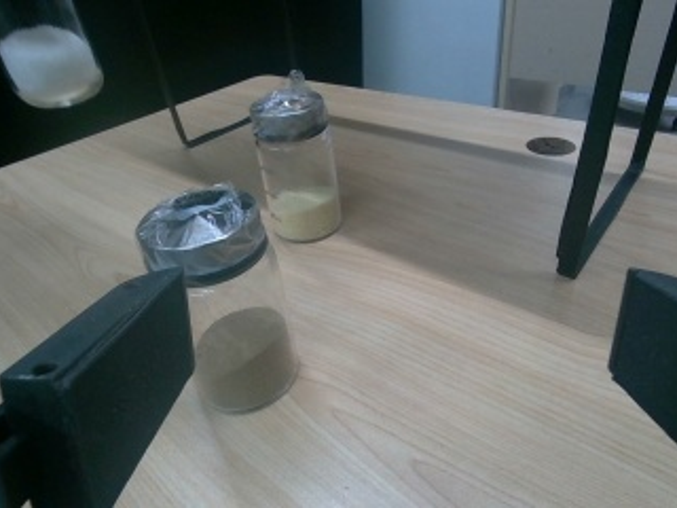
Is the distance from the camera to point (618, 147) greater than the distance to point (644, 81)?
Answer:
No
Who's farther from the camera here, point (172, 316) or point (447, 83)?
Answer:
point (447, 83)
From the camera's point of view, is point (180, 238) or point (371, 295) farther away?
Answer:
point (371, 295)
I'm checking: point (138, 329) further than 4 centimetres from the camera?
Answer:
Yes
Q: distance between point (447, 83) and point (172, 316) (centimetres)?
Answer:
202.4
